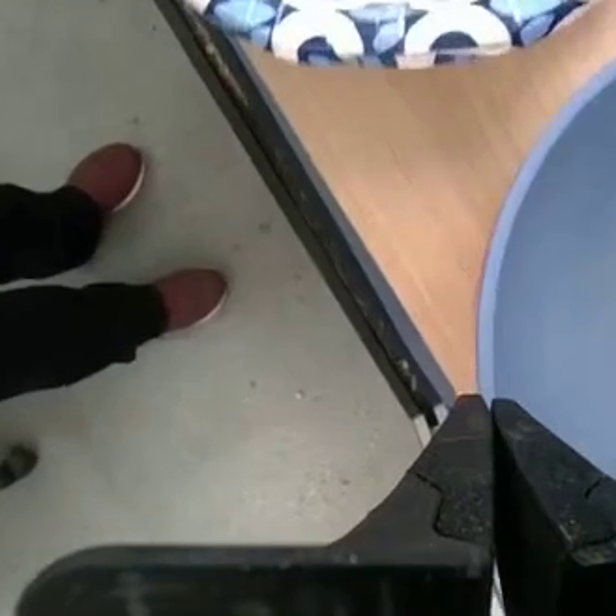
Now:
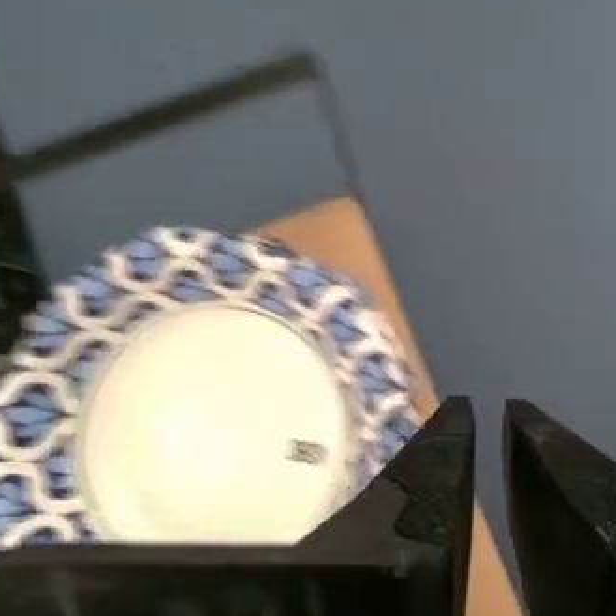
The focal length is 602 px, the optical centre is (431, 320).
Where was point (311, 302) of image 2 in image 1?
out of view
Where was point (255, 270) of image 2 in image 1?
out of view
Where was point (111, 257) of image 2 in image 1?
out of view
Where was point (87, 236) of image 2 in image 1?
out of view
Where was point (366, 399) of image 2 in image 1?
out of view
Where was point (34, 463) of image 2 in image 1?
out of view
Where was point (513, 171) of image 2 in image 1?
out of view
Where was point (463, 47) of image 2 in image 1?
out of view
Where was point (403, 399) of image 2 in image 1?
out of view
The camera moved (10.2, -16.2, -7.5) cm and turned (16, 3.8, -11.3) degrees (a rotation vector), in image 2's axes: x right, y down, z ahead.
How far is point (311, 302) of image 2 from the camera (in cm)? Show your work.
Same point in image 1: out of view, so can't triangulate
Depth ≈ 29.3 cm
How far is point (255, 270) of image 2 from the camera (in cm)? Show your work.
Same point in image 1: out of view, so can't triangulate
Depth ≈ 29.2 cm
